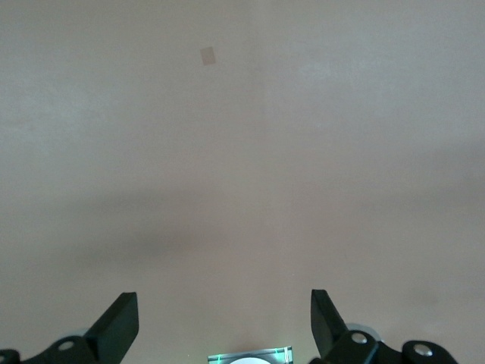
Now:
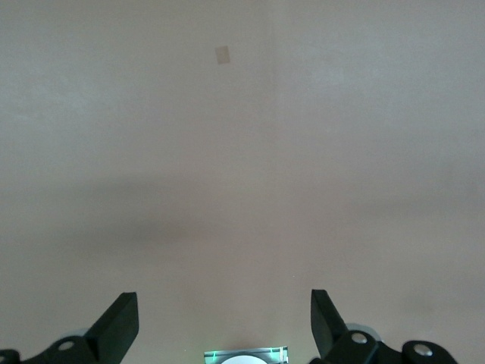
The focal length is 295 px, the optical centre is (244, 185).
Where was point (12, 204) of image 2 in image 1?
[7, 216]
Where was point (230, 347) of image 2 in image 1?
[234, 350]
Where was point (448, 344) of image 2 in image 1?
[455, 336]
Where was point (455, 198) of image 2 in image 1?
[452, 186]
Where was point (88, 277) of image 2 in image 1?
[87, 286]
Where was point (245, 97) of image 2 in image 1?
[233, 96]
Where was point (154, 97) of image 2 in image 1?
[142, 102]
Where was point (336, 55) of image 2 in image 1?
[321, 49]
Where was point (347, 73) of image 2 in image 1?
[333, 67]
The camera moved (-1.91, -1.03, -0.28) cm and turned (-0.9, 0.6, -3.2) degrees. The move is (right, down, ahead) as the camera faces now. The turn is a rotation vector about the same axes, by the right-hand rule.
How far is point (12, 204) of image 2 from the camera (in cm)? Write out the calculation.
Same point in image 1: (7, 216)
Lens distortion: small
With the camera's turn undone = (7, 216) rotated by (0.9, -0.6, 3.2) degrees = (1, 198)
Parallax in x = 1 − 12 = -11 px
Pixels from centre = 1 − 244 = -243 px
Depth = (focal length × move right − pixels from centre × move ahead) ÷ parallax = (295 × (-1.91) − (-243) × (-0.28)) ÷ (-11) = (-563.45 − 68.04) ÷ (-11) = -631.49 ÷ (-11) = 57.4 cm
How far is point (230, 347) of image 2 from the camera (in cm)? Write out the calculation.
Same point in image 1: (234, 350)
Lens distortion: small
With the camera's turn undone = (234, 350) rotated by (0.9, -0.6, 3.2) degrees = (222, 343)
Parallax in x = 222 − 230 = -8 px, too small to triangulate
Estimated depth ≈ 68.2 cm
